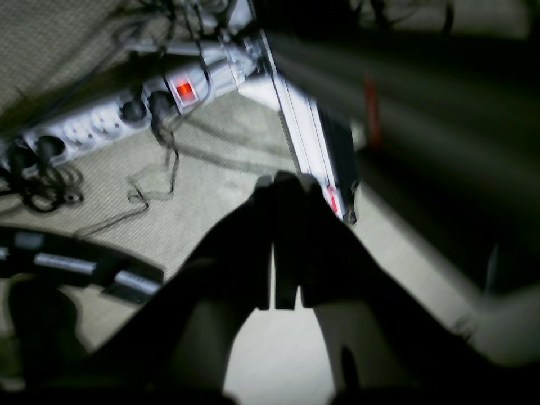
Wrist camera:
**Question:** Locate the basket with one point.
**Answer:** I don't see the basket anywhere in the frame.

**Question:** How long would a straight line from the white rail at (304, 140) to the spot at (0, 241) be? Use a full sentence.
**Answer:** A string stretched from the white rail at (304, 140) to the spot at (0, 241) would measure 0.456 m.

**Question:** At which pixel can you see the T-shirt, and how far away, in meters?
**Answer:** I can't find the T-shirt in this picture.

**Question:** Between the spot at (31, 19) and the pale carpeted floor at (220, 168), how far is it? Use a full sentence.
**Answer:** distance from the pale carpeted floor at (220, 168) to the spot at (31, 19) is roughly 0.268 m

